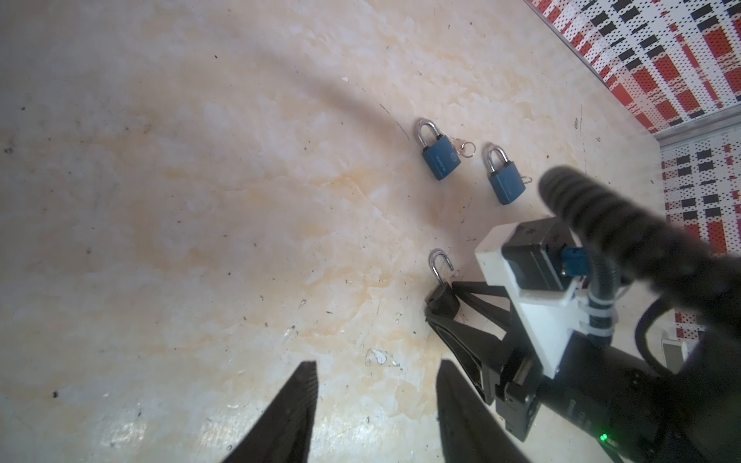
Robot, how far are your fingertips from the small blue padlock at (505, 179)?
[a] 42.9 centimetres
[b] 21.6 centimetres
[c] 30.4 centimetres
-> c
